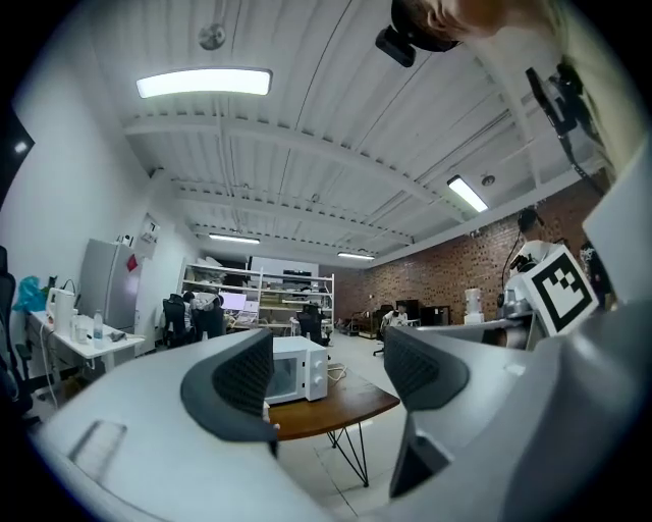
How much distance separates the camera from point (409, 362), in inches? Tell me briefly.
I'd estimate 2.4 inches.
